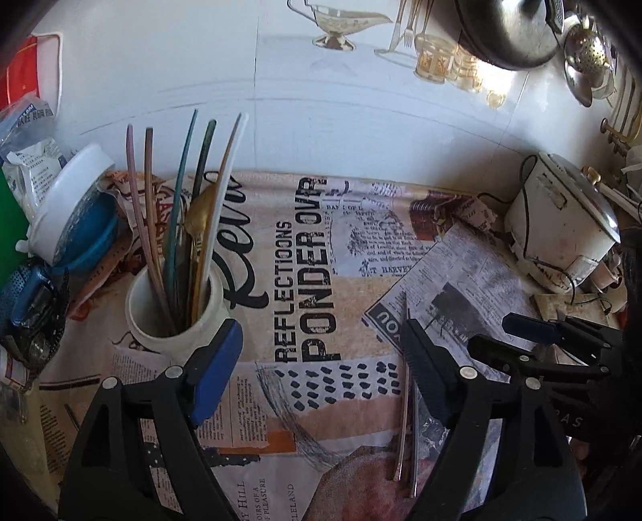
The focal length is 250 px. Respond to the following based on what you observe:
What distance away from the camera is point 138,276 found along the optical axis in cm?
17.8

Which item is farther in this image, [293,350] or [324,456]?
[293,350]

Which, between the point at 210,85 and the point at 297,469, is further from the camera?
the point at 210,85

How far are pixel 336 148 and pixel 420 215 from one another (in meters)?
0.20

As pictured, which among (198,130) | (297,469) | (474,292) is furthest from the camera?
(474,292)

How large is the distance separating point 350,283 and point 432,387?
0.799 ft

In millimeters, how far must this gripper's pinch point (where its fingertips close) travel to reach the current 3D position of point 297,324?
151

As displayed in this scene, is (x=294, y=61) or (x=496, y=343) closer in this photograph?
(x=496, y=343)

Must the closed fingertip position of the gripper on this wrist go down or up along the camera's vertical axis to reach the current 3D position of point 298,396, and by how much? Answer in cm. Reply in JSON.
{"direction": "down", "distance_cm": 10.4}

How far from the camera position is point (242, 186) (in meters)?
0.36

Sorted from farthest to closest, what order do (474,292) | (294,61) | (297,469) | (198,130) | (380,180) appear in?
(380,180), (474,292), (198,130), (294,61), (297,469)

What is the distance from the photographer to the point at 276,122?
1.019 feet

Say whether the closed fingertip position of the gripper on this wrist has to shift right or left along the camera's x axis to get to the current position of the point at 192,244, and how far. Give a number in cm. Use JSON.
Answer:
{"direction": "left", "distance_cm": 10.8}

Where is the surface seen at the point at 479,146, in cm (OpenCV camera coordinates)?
(29.3, -20.9, 35.6)

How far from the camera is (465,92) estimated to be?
0.908 ft

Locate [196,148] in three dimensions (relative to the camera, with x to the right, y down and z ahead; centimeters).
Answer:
(-19.3, -16.9, 31.8)

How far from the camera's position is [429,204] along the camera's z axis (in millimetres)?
442

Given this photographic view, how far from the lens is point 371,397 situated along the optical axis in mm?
227

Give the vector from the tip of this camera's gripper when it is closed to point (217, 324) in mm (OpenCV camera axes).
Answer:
(-85, 19, 53)

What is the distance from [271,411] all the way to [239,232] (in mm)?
249

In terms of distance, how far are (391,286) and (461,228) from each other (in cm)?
23.4

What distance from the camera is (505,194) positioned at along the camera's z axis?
443mm

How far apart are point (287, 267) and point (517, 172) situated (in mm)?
529

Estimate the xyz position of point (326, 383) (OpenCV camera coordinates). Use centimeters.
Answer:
(0.5, 13.0, 23.3)

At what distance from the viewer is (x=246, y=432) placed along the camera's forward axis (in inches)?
7.42

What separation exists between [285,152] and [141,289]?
280 mm

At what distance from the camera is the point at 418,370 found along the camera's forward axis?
0.09 meters
